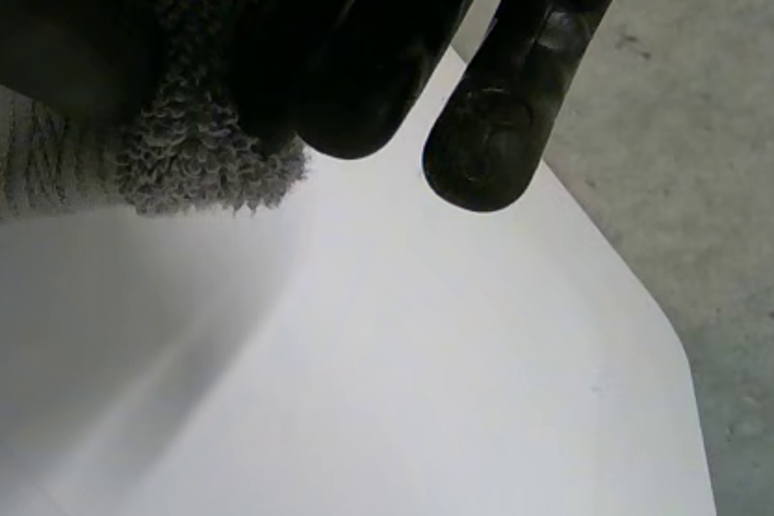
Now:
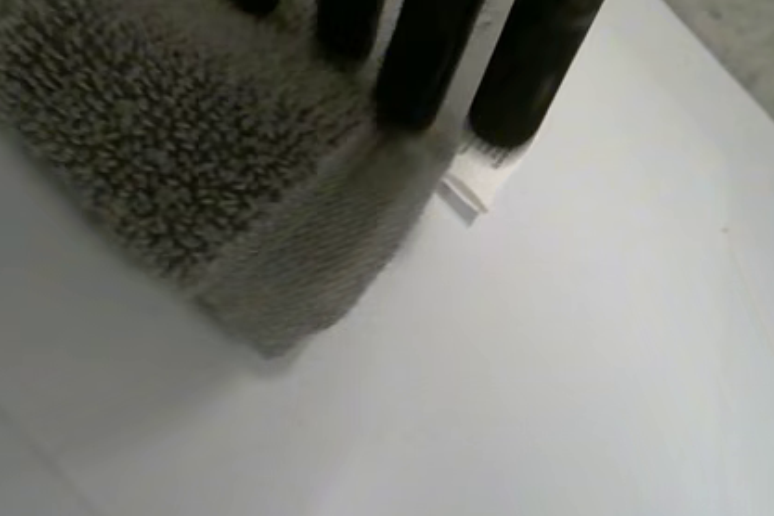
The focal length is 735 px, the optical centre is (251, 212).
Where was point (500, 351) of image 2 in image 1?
out of view
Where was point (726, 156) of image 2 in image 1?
[598, 316]
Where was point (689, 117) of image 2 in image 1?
[570, 282]
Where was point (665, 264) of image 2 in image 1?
[553, 426]
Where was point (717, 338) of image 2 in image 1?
[590, 487]
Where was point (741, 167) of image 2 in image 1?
[609, 325]
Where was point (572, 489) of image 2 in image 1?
out of view
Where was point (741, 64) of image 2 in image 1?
[610, 225]
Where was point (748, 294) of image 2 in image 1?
[613, 443]
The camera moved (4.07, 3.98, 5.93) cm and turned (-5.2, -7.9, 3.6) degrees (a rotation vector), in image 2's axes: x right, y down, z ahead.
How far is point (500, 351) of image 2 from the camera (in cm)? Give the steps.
Match in image 1: out of view, so can't triangulate
Estimated depth ~ 18.2 cm
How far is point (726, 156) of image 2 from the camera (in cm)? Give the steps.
Match in image 1: (598, 316)
Lens distortion: small
With the camera's turn undone = (598, 316) rotated by (5.2, 7.9, -3.6) degrees = (732, 227)
Disparity in y = 227 - 156 = 71 px
Pixels from centre = 227 - 212 = 15 px
Depth = (focal length * move down - pixels from centre * move ahead) / disparity = (735 * 3.98 - 15 * 5.93) / 71 = (2925.3 - 88.95) / 71 = 2836.35 / 71 = 39.9 cm
